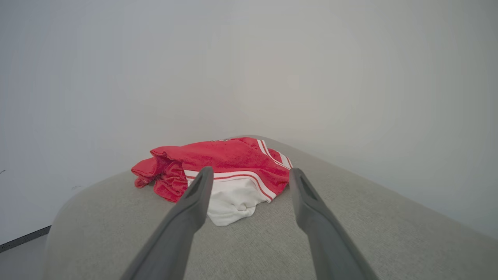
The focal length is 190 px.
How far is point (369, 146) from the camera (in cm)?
46.6
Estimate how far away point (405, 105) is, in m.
0.386
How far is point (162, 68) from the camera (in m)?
0.707
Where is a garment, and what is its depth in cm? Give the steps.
Pixel: (251, 167)
Edge pixels: (208, 141), (218, 225)
Span in pixels = √((218 − 208)² + (225 − 141)²) = 85 px
True span ≈ 14.2 cm
Depth = focal length × true span / span in pixels = 190 × 14.2 / 85 = 31.7 cm
